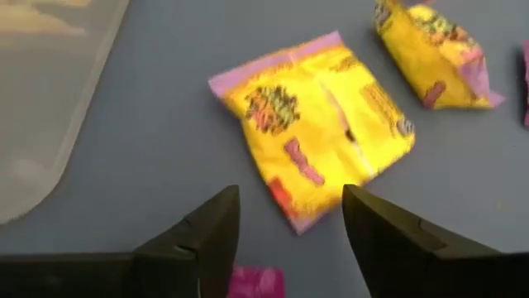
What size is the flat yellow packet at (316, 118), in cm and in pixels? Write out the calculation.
Physical span: about 7.5 cm
Edges: (274, 52), (358, 184)
Apparent span = sqrt((358 - 274)^2 + (184 - 52)^2) = 156 px
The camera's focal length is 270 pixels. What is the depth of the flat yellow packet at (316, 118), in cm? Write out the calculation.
Distance = focal length * physical span / apparent span = 270 * 7.5 / 156 = 13.0 cm
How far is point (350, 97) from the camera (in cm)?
12.7
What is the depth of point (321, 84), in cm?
12.7
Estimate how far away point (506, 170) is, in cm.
14.3
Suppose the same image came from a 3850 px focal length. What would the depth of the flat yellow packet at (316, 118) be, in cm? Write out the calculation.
Distance = focal length * physical span / apparent span = 3850 * 7.5 / 156 = 185.1 cm
